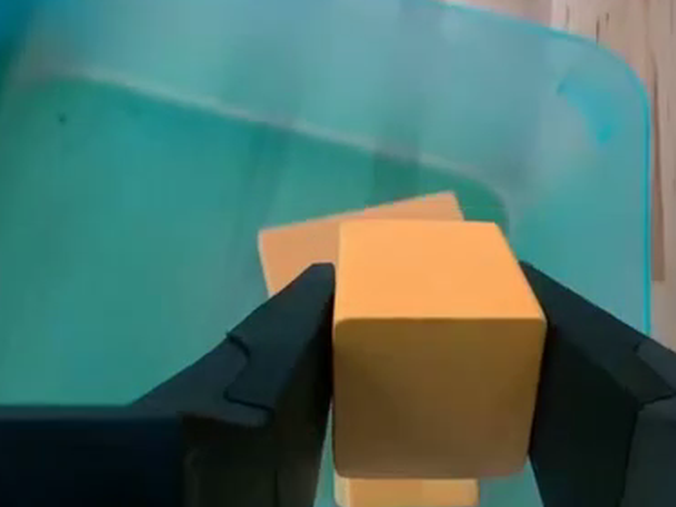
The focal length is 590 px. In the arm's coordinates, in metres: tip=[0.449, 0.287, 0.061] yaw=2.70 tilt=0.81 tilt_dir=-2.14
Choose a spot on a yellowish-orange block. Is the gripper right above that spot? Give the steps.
Yellowish-orange block: at (439, 321)
Spot straight below the gripper: (422, 294)
Gap right in the image ~ -0.003 m
Gap up in the image ~ -0.012 m
Image right, in the arm's axes = (cos(yaw), sin(yaw)) = (cos(2.70), sin(2.70)) = (-0.904, 0.427)
Image up, in the arm's axes = (-sin(yaw), cos(yaw)) = (-0.427, -0.904)
Move = gap right * image right + gap up * image up = -0.003 * (-0.904, 0.427) + (-0.012) * (-0.427, -0.904) = (0.008, 0.010) m
Goal = tip + move = (0.449, 0.287) + (0.008, 0.010) = (0.457, 0.297) m
Distance to move = sqrt(0.008**2 + 0.010**2) = 0.013 m
Lined up (within 0.02 m)? 0.013 < 0.02, so yes
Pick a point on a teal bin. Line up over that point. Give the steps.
Teal bin: at (96, 89)
Spot straight below the gripper: (422, 294)
Gap right in the image ~ -0.091 m
Gap up in the image ~ 0.082 m
Image right, in the arm's axes = (cos(yaw), sin(yaw)) = (cos(2.70), sin(2.70)) = (-0.904, 0.427)
Image up, in the arm's axes = (-sin(yaw), cos(yaw)) = (-0.427, -0.904)
Move = gap right * image right + gap up * image up = -0.091 * (-0.904, 0.427) + 0.082 * (-0.427, -0.904) = (0.047, -0.113) m
Goal = tip + move = (0.449, 0.287) + (0.047, -0.113) = (0.496, 0.174) m
Distance to move = sqrt(0.047**2 + (-0.113)**2) = 0.122 m
Lined up already (within 0.02 m)? 0.122 >= 0.02, so no
